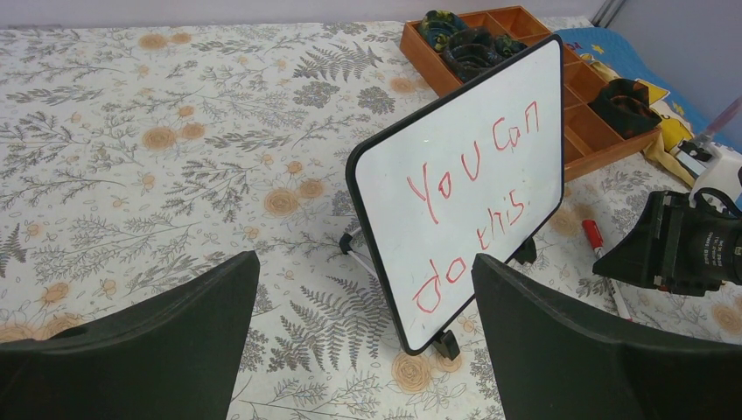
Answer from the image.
* **TCP to the red cap along tool axis:** 22.5 centimeters.
* **the glossy whiteboard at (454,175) lateral offset from jaws:** 7.1 centimeters right.
* **remaining stroke from fingertips to the glossy whiteboard:** 14.8 centimeters.
* **the red cap left-right relation to gripper:** Right.
